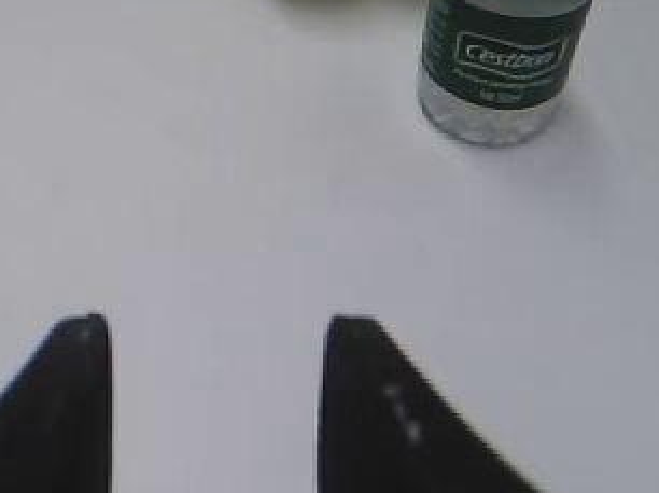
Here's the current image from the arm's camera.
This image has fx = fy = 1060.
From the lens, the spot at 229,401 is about 0.385m away.
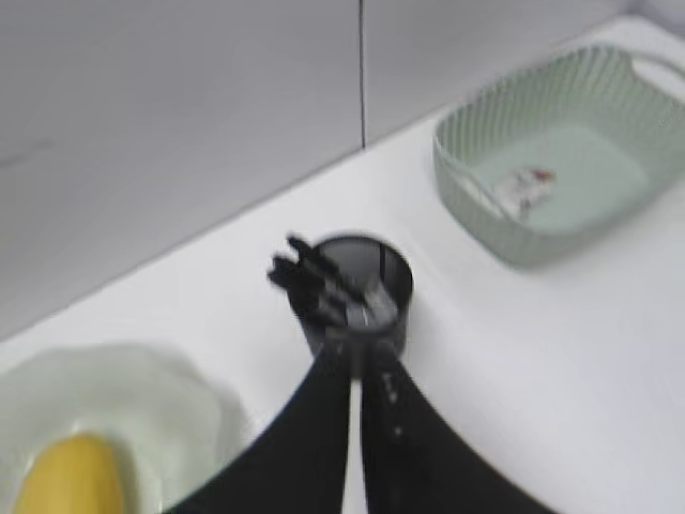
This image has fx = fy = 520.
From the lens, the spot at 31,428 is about 0.382m away.
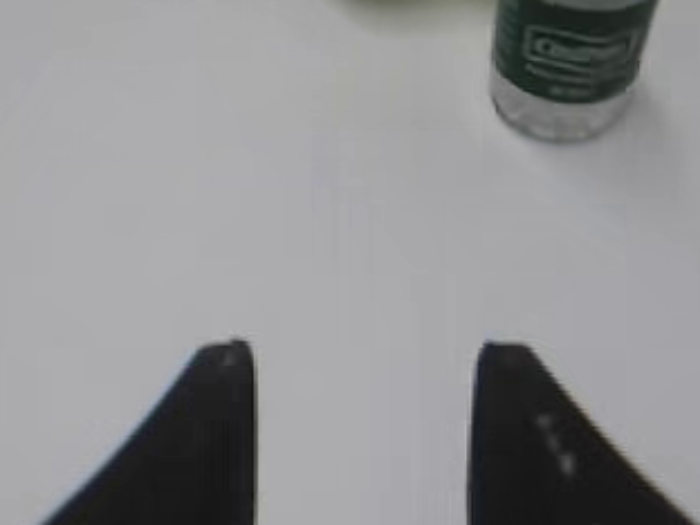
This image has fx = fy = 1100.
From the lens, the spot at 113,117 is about 0.466m away.
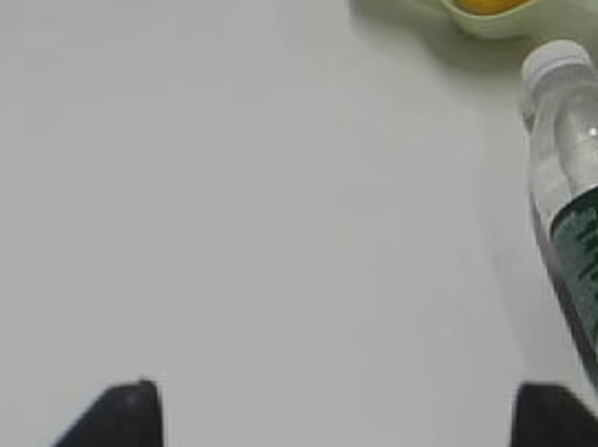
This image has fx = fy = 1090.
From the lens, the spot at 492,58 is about 0.527m away.
